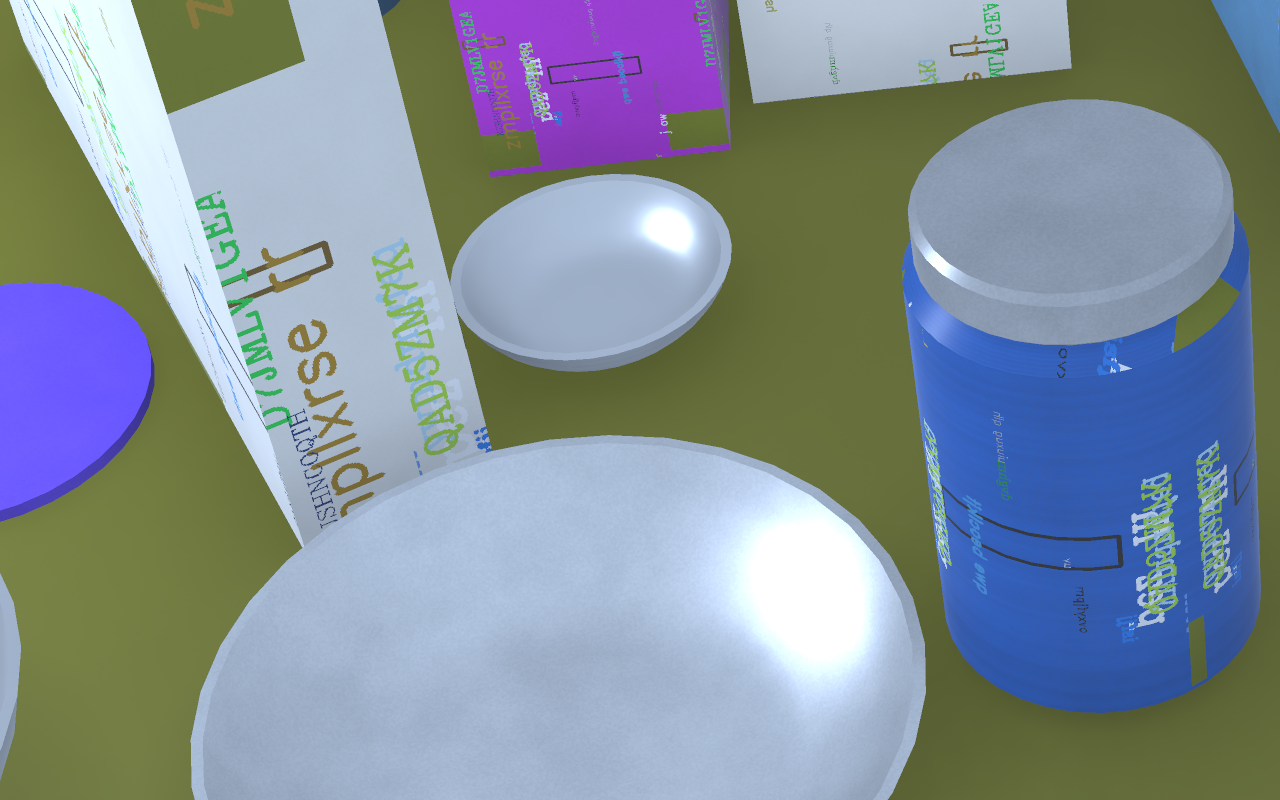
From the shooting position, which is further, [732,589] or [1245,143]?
[1245,143]

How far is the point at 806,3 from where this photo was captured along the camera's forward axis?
3.137 feet

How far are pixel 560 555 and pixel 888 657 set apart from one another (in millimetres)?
103

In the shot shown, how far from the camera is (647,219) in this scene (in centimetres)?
93.2

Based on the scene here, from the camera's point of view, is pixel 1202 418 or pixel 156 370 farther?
pixel 156 370

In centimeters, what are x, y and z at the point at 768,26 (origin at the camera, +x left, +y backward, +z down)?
(-3.9, -96.2, -11.2)

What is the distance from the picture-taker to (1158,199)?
2.327 feet

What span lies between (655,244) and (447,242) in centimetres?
6.7

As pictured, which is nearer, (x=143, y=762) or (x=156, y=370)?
(x=143, y=762)

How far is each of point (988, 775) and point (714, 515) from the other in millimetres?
102

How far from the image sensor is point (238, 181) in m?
0.784

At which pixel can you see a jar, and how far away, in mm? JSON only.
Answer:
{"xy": [1087, 402], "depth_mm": 705}

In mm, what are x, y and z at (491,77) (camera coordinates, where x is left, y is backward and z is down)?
(44, -950, -96)

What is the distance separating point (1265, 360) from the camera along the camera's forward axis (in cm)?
86.4

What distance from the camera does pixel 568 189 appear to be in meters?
0.935

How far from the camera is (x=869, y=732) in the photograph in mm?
763

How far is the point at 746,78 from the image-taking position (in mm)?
993

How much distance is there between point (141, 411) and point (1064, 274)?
0.324 m
